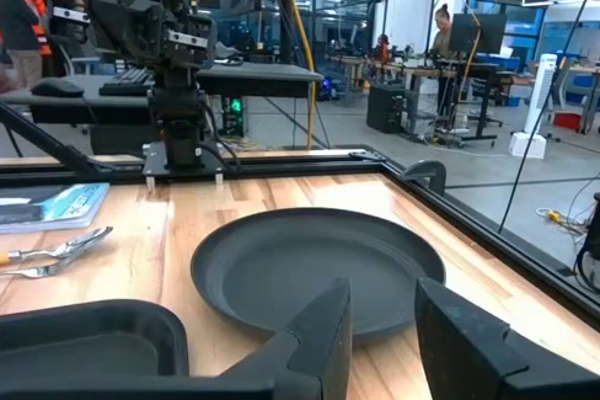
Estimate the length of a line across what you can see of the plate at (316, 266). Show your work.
Real size ~ 24.3 cm
Edges: (191, 261), (444, 281)
Size in pixels = sqrt((444 - 191)**2 + (281 - 261)**2) = 254 px
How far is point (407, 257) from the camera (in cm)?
45.2
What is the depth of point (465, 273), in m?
0.46
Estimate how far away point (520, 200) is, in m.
3.37
